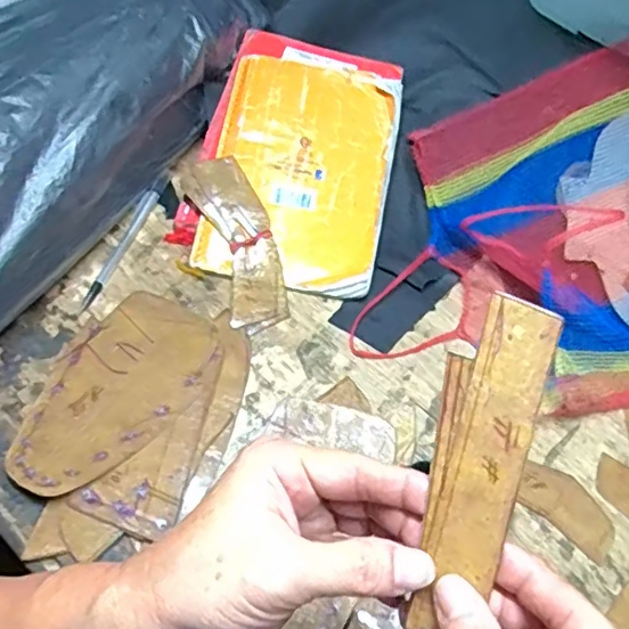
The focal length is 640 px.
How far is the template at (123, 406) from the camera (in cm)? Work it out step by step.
Opposite edges: (19, 486), (199, 314)
Actual size: about 17.9 cm
Size in pixels = sqrt((199 - 19)^2 + (486 - 314)^2) = 249 px
Depth = focal length * actual size / size in pixels = 640 * 17.9 / 249 = 46.0 cm
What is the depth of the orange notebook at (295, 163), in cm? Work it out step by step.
Opposite edges: (286, 37), (225, 275)
Actual size: about 20.9 cm
Size in pixels = sqrt((286 - 225)^2 + (275 - 37)^2) = 246 px
Depth = focal length * actual size / size in pixels = 640 * 20.9 / 246 = 54.4 cm
